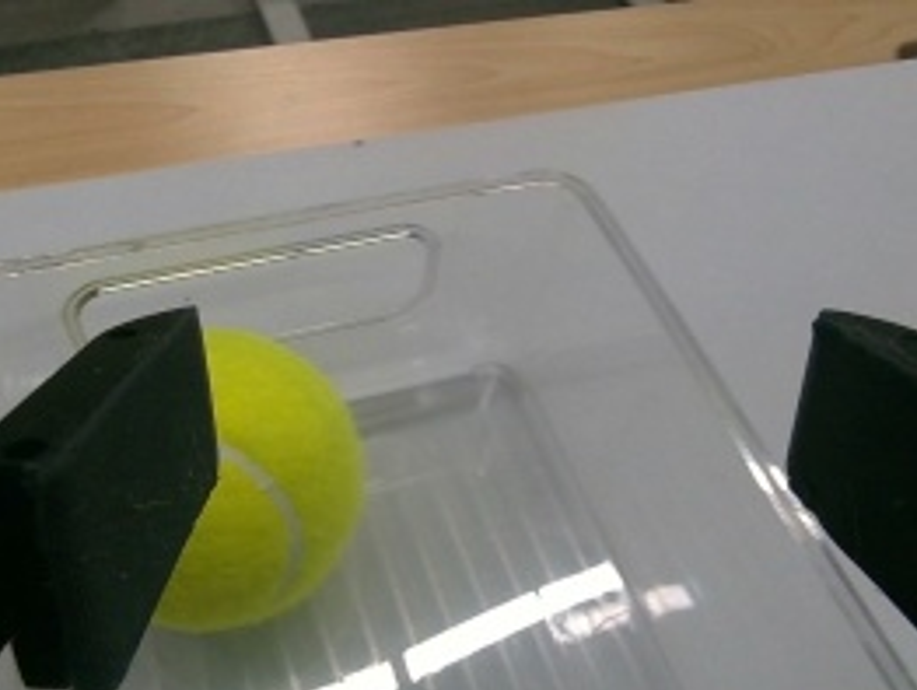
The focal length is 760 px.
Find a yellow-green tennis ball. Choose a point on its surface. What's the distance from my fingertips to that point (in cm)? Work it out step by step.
Where the fingertips would meet: pixel (488, 387), depth ≈ 10.8 cm
Yellow-green tennis ball: pixel (278, 520), depth ≈ 15.1 cm
Forward = object depth - fingertip depth = 15.1 - 10.8 = 4.3 cm
Right of the fingertips ≈ -4.0 cm
Down from the fingertips ≈ 2.4 cm
Straight-line distance = √(forward² + right² + down²) = √(4.3² + (-4.0)² + 2.4²) = 6.3 cm
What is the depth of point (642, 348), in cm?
25.3
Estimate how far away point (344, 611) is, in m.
0.191
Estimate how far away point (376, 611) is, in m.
0.192
